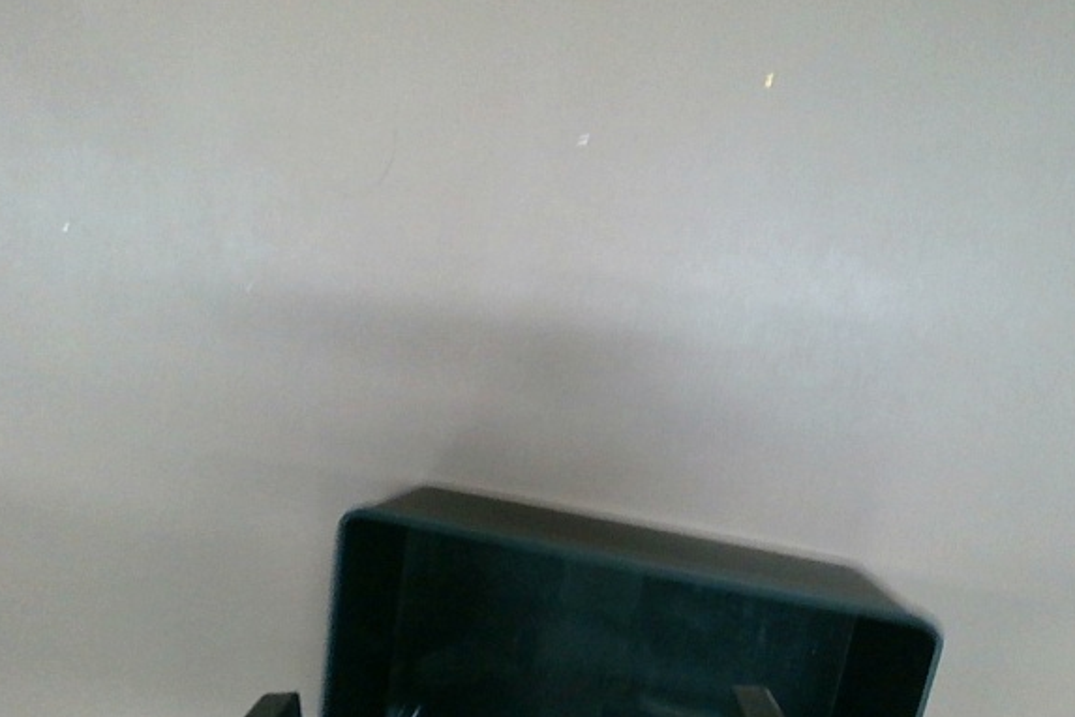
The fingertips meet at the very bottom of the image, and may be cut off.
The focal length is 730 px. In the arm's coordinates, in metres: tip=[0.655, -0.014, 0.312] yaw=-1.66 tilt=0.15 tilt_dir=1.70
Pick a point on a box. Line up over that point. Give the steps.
Box: at (537, 663)
Spot straight below the gripper: (615, 457)
Gap right in the image: about -0.053 m
Gap up in the image: about -0.146 m
Image right, in the arm's axes = (cos(yaw), sin(yaw)) = (cos(-1.66), sin(-1.66)) = (-0.089, -0.996)
Image up, in the arm's axes = (-sin(yaw), cos(yaw)) = (0.996, -0.089)
Move = gap right * image right + gap up * image up = -0.053 * (-0.089, -0.996) + (-0.146) * (0.996, -0.089) = (-0.141, 0.066) m
New position = tip + move = (0.655, -0.014) + (-0.141, 0.066) = (0.514, 0.052) m
Distance to move = sqrt((-0.141)^2 + 0.066^2) = 0.156 m
Lined up before the move (within 0.02 m)? 0.156 >= 0.02, so no
